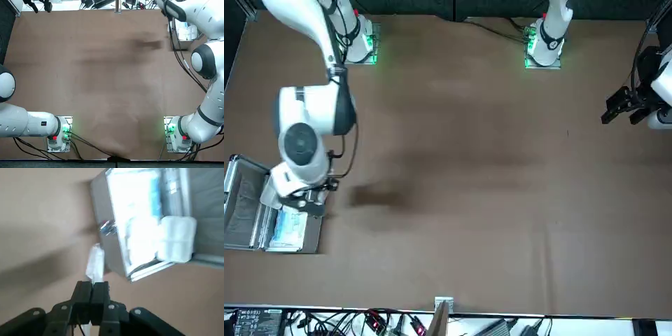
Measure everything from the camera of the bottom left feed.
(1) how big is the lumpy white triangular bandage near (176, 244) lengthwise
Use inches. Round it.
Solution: 4
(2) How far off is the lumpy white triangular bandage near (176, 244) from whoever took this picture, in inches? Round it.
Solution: 15
